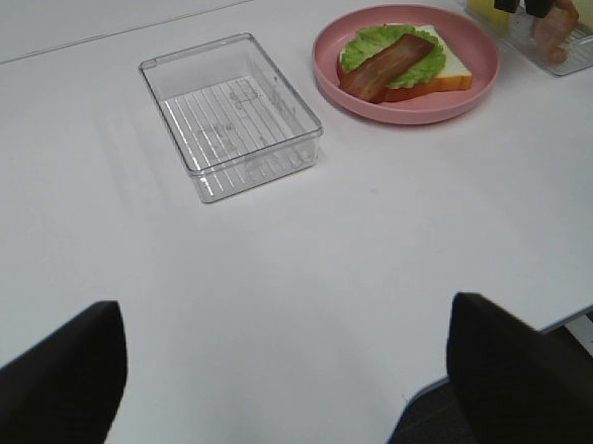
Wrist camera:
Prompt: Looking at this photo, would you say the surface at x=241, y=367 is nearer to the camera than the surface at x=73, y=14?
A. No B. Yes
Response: B

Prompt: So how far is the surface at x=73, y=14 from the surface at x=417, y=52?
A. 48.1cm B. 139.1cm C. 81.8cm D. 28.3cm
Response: A

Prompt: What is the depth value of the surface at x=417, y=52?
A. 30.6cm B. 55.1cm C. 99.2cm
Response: B

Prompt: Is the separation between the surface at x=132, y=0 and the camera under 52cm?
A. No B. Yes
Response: A

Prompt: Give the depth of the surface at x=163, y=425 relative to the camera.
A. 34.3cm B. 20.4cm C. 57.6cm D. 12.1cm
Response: A

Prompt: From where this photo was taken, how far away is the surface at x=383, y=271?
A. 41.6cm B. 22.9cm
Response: A

